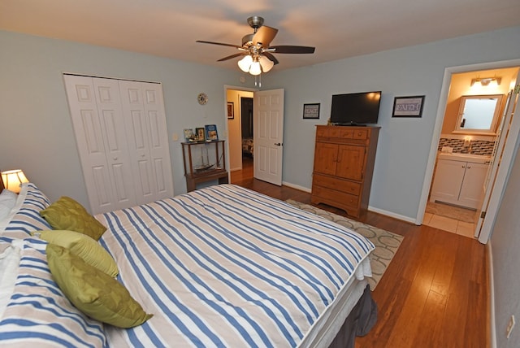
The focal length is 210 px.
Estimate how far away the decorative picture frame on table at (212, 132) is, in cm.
402.3
